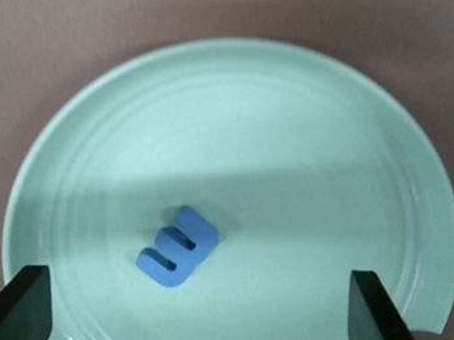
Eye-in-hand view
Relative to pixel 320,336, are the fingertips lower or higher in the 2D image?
higher
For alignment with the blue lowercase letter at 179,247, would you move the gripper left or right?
left
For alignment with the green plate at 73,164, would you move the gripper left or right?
left
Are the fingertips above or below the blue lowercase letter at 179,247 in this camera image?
below
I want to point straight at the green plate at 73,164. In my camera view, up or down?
up
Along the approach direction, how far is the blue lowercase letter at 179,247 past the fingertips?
around 2.8 in
